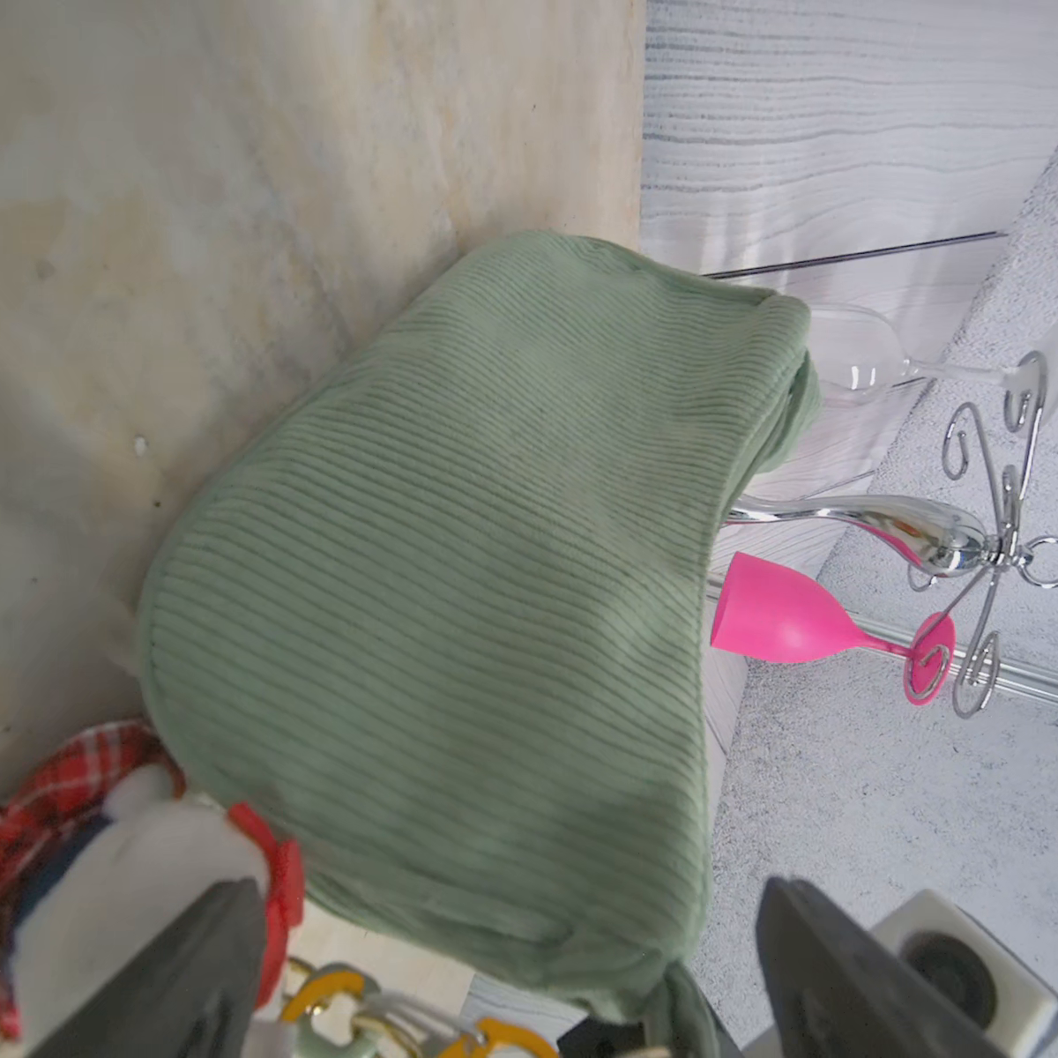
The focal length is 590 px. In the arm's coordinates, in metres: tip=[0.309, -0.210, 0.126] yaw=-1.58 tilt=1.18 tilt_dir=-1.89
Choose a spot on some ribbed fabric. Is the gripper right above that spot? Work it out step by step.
Ribbed fabric: pixel (423, 607)
Going straight down, the gripper lands at: (26, 667)
Offset right in the image ≈ 0.046 m
Offset up in the image ≈ 0.001 m
Image right, in the arm's axes = (cos(yaw), sin(yaw)) = (cos(-1.58), sin(-1.58)) = (-0.009, -1.000)
Image up, in the arm's axes = (-sin(yaw), cos(yaw)) = (1.000, -0.009)
Move = offset right * image right + offset up * image up = 0.046 * (-0.009, -1.000) + 0.001 * (1.000, -0.009) = (0.001, -0.046) m
Target = tip + move = (0.309, -0.210) + (0.001, -0.046) = (0.310, -0.256) m
Distance to move = sqrt(0.001^2 + (-0.046)^2) = 0.046 m
Lined up (within 0.02 m)? 0.046 >= 0.02, so no
